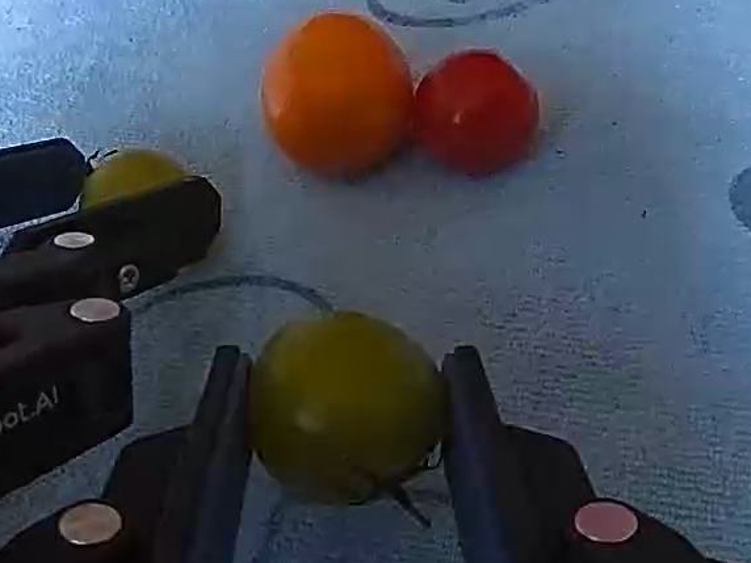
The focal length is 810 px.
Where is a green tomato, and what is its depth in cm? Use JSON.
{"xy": [345, 403], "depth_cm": 10.7}
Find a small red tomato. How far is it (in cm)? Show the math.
Position in the image: (477, 113)
Opposite edges: (432, 69), (519, 157)
Size in the image = √((519 - 432)² + (157 - 69)²) = 124 px
Actual size ≈ 2.8 cm
Depth = focal length · actual size / size in the image = 810 · 2.8 / 124 = 18.3 cm
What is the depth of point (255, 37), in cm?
24.4
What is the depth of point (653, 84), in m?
0.195
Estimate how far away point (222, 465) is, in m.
0.095
